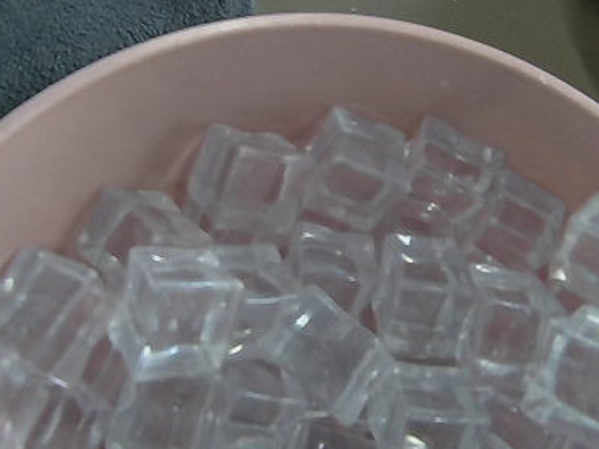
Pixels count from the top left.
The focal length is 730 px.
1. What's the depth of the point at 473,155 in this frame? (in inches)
about 7.5 inches
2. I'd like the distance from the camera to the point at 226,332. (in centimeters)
about 17.2 centimeters
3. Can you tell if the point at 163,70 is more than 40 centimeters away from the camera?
no
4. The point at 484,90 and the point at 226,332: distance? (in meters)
about 0.085 meters
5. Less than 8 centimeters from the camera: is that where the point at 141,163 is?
no
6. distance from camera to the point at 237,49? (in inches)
about 6.5 inches
